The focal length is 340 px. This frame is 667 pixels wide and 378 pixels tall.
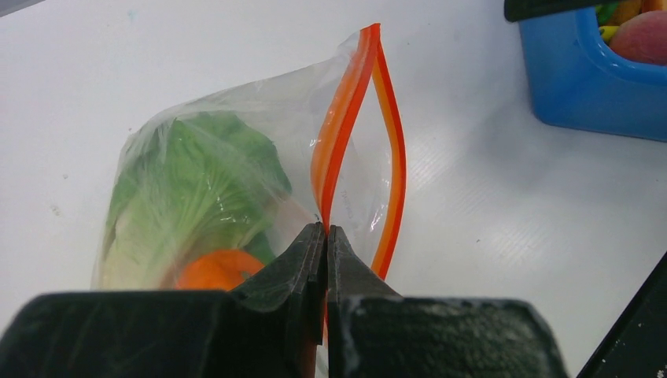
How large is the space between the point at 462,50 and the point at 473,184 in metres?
0.20

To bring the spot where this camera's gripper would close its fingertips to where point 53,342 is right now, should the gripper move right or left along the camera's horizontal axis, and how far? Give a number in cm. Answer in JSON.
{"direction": "left", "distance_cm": 2.1}

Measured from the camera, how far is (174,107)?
1.228 ft

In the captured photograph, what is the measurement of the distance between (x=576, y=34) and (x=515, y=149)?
12.9cm

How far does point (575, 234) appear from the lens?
367 mm

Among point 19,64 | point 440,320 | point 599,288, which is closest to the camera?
point 440,320

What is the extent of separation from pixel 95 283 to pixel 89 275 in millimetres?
13

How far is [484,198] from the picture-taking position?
37.3cm

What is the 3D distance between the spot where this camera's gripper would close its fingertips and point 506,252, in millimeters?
274

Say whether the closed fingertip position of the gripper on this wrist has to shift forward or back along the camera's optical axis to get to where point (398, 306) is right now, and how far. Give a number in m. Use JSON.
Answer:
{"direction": "back", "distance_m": 0.116}

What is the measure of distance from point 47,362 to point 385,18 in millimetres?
508

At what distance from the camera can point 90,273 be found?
306mm

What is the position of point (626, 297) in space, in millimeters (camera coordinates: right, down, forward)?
(296, 107, 346)

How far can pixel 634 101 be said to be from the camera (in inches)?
13.64

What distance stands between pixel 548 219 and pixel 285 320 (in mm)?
397

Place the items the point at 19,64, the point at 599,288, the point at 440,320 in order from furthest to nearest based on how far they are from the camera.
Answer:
1. the point at 19,64
2. the point at 599,288
3. the point at 440,320

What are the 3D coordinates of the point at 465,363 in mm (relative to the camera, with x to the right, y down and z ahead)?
(11, 15, 30)

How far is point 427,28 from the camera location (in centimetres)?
46.2

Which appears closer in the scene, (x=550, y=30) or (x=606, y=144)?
(x=550, y=30)

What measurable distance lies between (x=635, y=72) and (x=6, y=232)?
0.58 m

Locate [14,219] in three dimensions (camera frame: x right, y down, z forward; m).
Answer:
(-0.304, 0.025, 0.317)

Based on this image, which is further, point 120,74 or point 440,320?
point 120,74

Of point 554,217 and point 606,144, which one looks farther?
point 606,144

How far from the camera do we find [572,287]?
34.5 centimetres

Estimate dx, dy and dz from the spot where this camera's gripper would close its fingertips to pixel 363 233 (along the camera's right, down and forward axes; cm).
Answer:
(3.0, 2.4, 19.1)

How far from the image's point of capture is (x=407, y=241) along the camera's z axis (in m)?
0.35

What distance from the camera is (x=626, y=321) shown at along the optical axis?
1.102 ft
